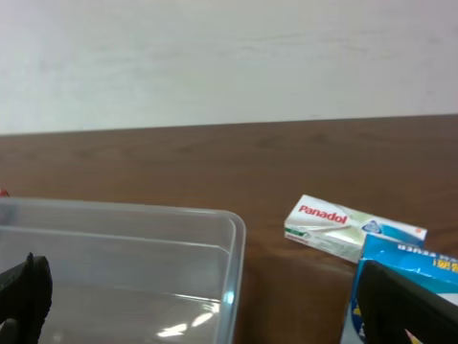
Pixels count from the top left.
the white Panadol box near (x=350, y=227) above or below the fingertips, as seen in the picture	Above.
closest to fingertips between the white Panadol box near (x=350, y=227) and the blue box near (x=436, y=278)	The blue box.
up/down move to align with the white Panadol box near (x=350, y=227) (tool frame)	Down by 10.5 cm.
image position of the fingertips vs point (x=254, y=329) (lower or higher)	Higher.
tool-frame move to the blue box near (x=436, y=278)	Right by 12.2 cm, down by 4.7 cm, forward by 5.2 cm.
